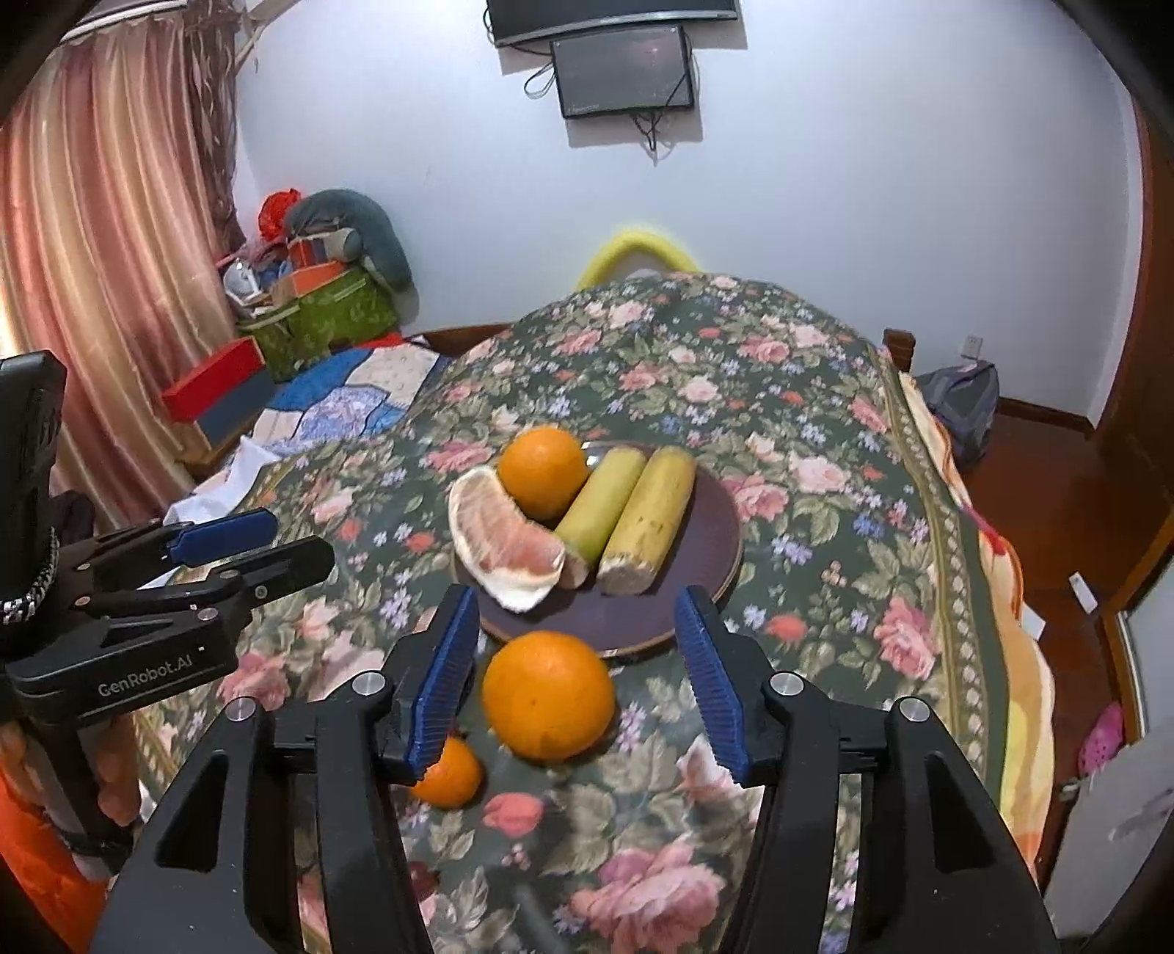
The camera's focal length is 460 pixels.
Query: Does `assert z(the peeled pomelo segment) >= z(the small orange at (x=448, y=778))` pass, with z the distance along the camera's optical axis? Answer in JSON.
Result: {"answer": "yes"}
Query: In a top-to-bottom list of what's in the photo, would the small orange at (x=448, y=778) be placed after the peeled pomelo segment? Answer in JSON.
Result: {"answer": "yes"}
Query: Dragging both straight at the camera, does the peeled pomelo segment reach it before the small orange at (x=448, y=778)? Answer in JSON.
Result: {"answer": "no"}
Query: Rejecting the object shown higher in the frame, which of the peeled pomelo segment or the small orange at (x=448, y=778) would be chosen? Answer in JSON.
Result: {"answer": "the small orange"}
